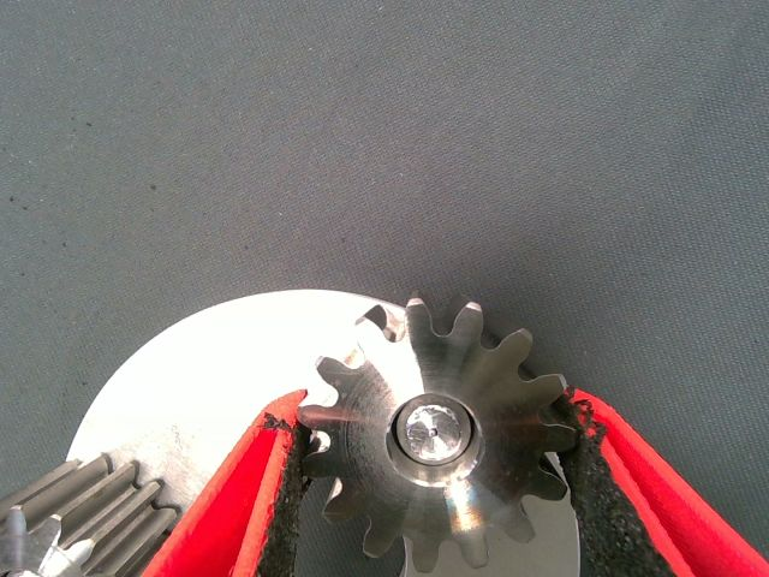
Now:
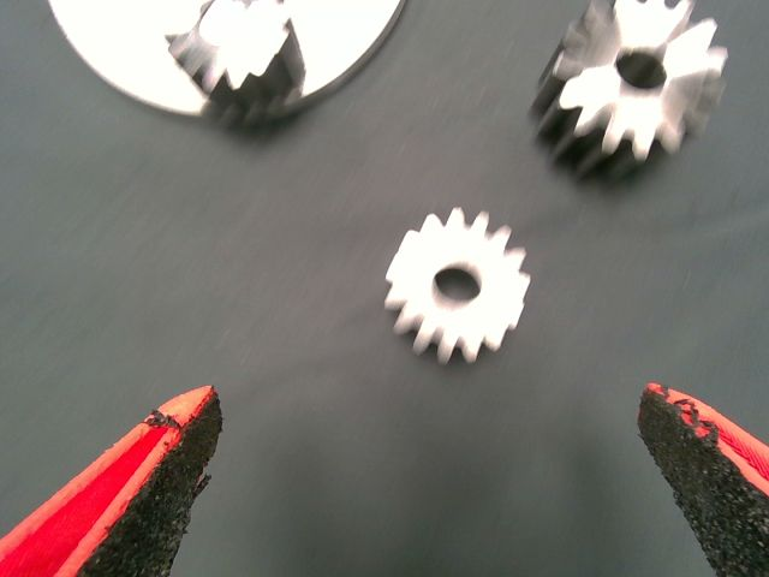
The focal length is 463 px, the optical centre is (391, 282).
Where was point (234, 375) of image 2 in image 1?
out of view
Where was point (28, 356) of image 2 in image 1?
out of view
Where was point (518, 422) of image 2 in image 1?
out of view
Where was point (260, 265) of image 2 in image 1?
out of view
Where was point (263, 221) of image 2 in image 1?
out of view
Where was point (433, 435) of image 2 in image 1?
out of view
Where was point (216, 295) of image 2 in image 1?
out of view
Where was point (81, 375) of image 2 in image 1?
out of view
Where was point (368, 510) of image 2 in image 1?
out of view
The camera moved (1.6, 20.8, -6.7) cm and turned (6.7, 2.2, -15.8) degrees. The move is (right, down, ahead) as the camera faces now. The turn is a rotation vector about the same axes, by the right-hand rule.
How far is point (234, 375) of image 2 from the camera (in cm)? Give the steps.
In image 1: out of view, so can't triangulate
Depth ~ 16.1 cm
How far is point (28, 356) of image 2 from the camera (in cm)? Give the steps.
In image 1: out of view, so can't triangulate
Depth ~ 16.4 cm
